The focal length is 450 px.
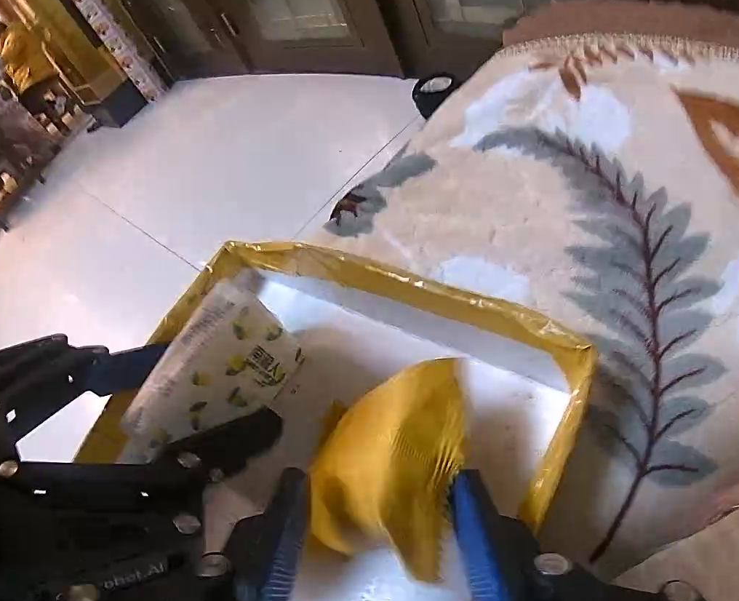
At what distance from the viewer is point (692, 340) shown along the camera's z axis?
0.479ft

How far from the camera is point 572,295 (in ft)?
0.572

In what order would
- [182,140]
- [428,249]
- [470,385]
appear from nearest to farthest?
[470,385], [428,249], [182,140]

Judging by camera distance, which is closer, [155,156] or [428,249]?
[428,249]

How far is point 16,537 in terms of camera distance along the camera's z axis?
3.06 inches

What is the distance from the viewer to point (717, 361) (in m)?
0.137

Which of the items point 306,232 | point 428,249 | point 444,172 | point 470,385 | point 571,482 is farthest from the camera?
point 306,232

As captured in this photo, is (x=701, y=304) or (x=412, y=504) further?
(x=701, y=304)

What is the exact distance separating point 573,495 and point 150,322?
1.002 m

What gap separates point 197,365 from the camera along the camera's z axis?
0.512 ft

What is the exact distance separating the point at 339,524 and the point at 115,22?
2.461 meters

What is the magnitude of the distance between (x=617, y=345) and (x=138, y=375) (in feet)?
0.679

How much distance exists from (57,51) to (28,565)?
2.729m

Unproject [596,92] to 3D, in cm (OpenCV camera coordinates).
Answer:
(14.2, -13.9, 24.1)

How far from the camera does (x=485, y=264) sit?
0.644ft

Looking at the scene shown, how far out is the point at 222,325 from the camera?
0.160m

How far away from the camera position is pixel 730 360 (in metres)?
0.135

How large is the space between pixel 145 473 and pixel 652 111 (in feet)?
1.015

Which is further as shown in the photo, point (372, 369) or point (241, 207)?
point (241, 207)

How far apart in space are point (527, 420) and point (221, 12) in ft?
6.102

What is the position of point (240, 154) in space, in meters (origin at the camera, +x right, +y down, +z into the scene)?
(-0.378, -0.441, 1.251)

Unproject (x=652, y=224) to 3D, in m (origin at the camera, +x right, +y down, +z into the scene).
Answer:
(0.128, -0.039, 0.175)

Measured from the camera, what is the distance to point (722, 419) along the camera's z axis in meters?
0.126
